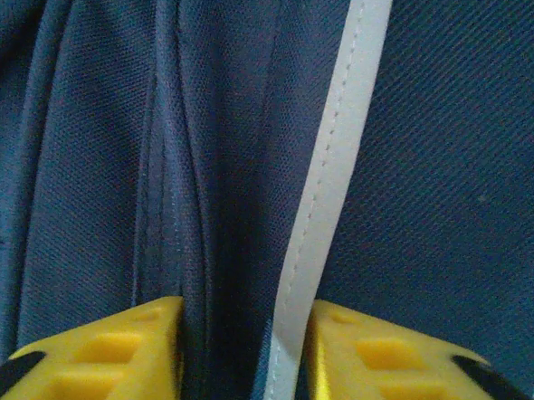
the large soft navy fabric backpack located at x=72, y=153 sideways correction: left: 0.051 meters
remaining TCP advance to the large soft navy fabric backpack located at x=72, y=153: 0.027 meters
tool-frame up/down offset to the large soft navy fabric backpack located at x=72, y=153: up: 0.036 meters
